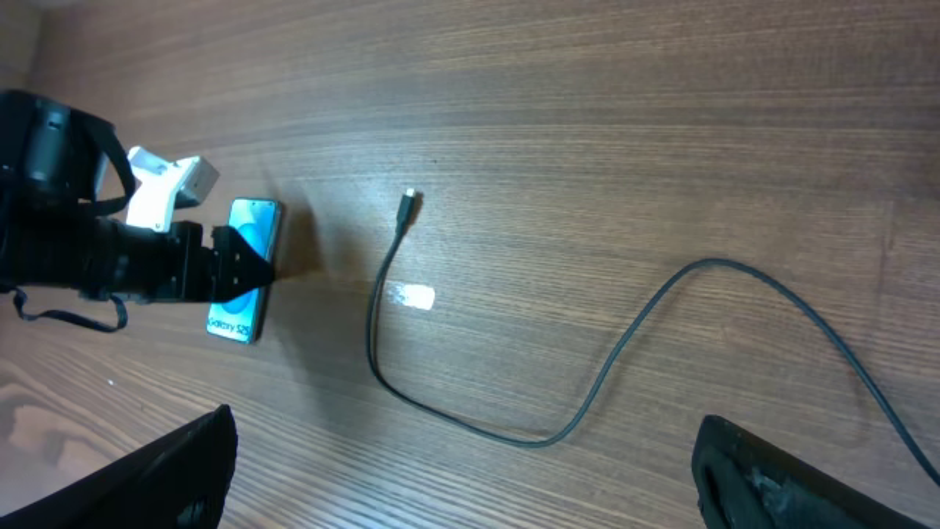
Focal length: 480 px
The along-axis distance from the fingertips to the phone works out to 0.33m.
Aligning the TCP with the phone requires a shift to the left.
